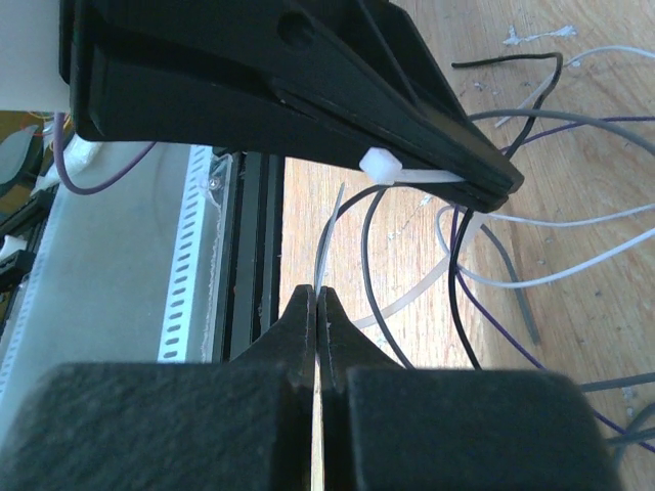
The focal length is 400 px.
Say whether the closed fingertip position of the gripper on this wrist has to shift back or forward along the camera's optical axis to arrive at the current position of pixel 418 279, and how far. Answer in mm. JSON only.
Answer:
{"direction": "forward", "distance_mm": 77}

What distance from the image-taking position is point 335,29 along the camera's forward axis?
132 mm

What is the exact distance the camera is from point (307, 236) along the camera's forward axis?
28.8 centimetres

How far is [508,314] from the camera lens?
0.628 ft

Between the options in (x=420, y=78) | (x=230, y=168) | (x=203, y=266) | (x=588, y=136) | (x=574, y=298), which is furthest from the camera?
(x=230, y=168)

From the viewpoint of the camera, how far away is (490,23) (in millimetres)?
258

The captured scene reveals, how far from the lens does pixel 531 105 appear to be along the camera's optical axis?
221 mm

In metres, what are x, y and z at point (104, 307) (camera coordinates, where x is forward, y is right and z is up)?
(0.424, -0.239, -0.063)

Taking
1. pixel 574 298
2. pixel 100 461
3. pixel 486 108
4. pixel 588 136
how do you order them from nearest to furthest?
1. pixel 100 461
2. pixel 574 298
3. pixel 588 136
4. pixel 486 108

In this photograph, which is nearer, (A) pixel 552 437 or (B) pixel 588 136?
(A) pixel 552 437

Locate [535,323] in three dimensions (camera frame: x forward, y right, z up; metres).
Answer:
(0.183, 0.094, -0.035)

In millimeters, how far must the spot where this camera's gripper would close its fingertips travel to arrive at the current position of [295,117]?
66

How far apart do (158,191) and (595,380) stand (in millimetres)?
425

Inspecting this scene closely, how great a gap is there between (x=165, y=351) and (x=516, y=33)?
344 mm

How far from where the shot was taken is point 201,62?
0.103 metres

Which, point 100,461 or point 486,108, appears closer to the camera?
point 100,461

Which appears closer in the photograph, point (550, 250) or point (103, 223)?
point (550, 250)

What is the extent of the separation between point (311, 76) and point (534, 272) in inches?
5.71

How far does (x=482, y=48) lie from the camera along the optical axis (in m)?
0.255

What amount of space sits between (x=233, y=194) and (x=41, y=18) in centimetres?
25.6

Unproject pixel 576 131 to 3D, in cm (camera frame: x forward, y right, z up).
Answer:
(20.2, 12.5, 5.9)

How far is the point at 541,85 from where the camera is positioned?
22.2 cm

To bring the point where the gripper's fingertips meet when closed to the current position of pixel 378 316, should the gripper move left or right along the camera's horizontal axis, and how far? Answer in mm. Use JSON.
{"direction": "right", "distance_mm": 33}

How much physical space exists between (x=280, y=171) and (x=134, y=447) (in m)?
0.315

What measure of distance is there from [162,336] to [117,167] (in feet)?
0.961

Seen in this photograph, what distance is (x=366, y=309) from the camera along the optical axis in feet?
0.783

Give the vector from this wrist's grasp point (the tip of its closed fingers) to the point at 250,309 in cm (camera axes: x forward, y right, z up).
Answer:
(14.5, -5.3, -2.7)
